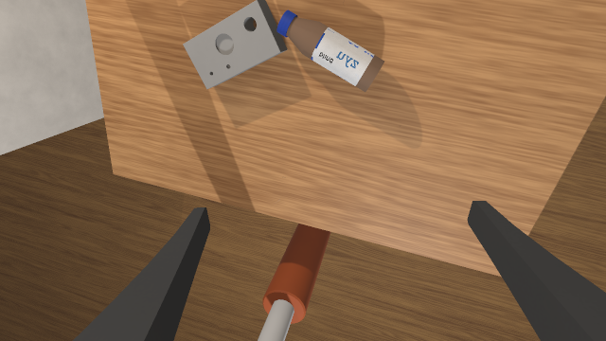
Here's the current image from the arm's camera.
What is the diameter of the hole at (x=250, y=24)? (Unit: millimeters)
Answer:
18 mm
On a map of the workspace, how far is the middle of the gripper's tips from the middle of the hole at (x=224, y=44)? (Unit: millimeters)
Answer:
213 mm
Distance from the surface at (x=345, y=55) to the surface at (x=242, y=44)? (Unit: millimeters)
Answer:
140 mm
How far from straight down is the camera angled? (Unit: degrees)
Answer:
29°
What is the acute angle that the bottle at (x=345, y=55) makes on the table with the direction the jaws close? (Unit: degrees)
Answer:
29°
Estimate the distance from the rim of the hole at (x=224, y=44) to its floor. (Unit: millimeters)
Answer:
4 mm
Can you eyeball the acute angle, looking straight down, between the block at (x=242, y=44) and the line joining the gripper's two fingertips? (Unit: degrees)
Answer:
24°
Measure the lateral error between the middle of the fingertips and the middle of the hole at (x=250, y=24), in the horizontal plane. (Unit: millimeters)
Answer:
179 mm
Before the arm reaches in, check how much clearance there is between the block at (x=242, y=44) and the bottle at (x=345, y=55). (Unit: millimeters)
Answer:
5 mm
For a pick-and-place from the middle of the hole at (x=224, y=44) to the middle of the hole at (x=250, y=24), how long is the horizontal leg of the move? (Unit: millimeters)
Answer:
47 mm
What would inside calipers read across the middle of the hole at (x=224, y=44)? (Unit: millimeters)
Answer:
28 mm
